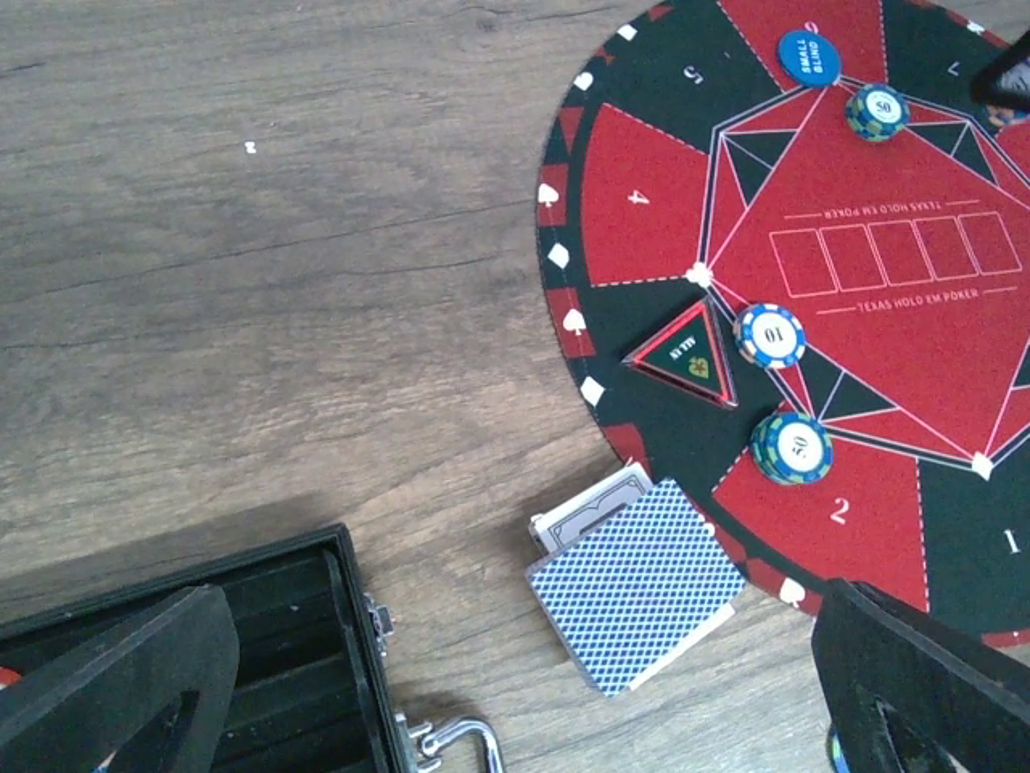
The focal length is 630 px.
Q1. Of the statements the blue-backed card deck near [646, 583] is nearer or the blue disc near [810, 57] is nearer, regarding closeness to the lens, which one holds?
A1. the blue-backed card deck is nearer

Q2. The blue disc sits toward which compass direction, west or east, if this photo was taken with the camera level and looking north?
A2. east

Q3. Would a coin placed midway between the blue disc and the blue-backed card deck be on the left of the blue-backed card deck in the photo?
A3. no

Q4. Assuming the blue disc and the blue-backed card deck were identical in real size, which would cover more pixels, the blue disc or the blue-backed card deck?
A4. the blue-backed card deck

